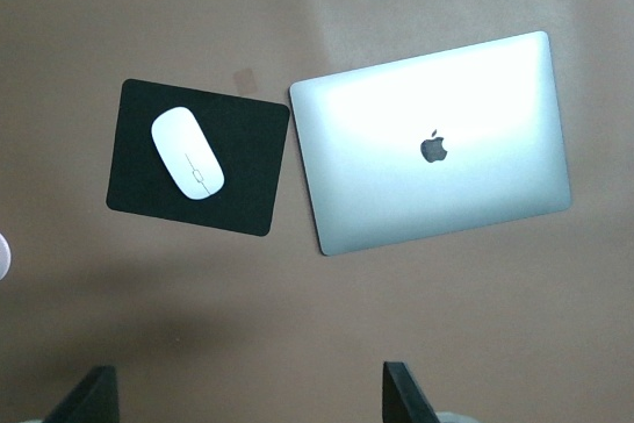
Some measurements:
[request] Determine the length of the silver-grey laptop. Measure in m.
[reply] Probably 0.301 m.
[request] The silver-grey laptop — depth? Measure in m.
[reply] 0.529 m or so.
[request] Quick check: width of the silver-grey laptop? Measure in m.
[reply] 0.208 m
